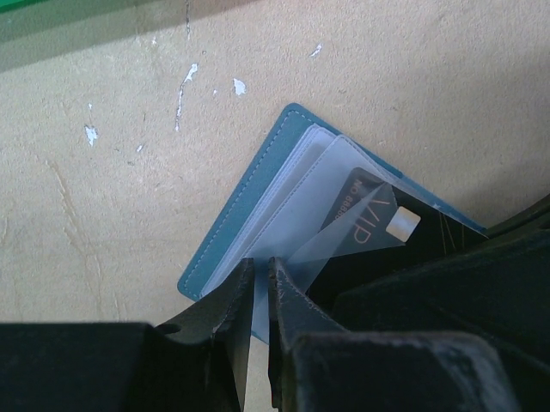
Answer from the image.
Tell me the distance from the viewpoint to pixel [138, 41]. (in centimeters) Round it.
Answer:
14 centimetres.
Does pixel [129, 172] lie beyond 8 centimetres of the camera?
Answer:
Yes.
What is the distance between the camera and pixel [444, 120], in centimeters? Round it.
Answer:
15 centimetres.
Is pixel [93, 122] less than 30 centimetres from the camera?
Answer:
Yes.
